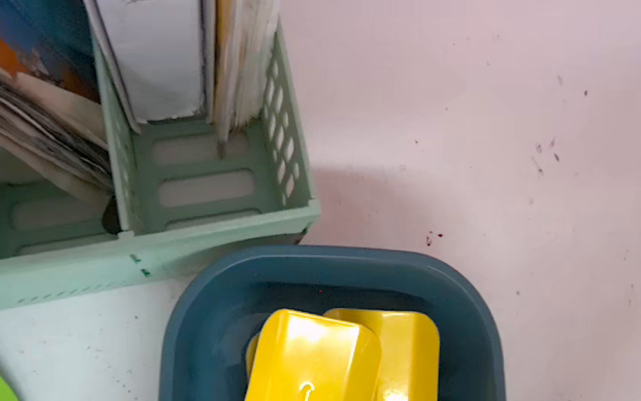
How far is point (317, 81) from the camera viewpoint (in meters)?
0.34

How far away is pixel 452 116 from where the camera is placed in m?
0.36

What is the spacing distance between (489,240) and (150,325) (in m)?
0.22

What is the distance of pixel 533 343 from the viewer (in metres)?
0.32

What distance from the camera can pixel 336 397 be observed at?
0.830ft

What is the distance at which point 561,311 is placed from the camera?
335 mm

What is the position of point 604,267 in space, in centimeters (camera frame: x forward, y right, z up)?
(35.1, 19.2, -4.4)

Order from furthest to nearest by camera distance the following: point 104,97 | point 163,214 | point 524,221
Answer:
point 524,221 > point 163,214 > point 104,97

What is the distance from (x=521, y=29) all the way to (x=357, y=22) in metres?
0.12

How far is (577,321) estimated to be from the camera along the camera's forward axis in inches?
13.19

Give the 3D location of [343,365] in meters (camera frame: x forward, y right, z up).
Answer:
(0.255, 0.012, -0.080)

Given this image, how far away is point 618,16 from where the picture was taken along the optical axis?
1.349ft

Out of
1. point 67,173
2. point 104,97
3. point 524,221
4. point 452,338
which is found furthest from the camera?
point 524,221

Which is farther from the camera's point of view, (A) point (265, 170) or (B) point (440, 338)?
(A) point (265, 170)

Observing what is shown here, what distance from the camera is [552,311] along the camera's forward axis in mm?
333

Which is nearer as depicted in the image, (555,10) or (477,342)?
(477,342)

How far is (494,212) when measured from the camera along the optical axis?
0.34 m

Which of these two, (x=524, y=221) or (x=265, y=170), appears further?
(x=524, y=221)

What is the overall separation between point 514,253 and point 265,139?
0.18m

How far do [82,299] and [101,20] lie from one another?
14.0cm

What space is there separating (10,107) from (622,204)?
37.3 centimetres

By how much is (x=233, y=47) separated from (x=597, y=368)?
0.966 feet

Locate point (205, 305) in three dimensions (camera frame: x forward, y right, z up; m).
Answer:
(0.247, -0.058, -0.050)
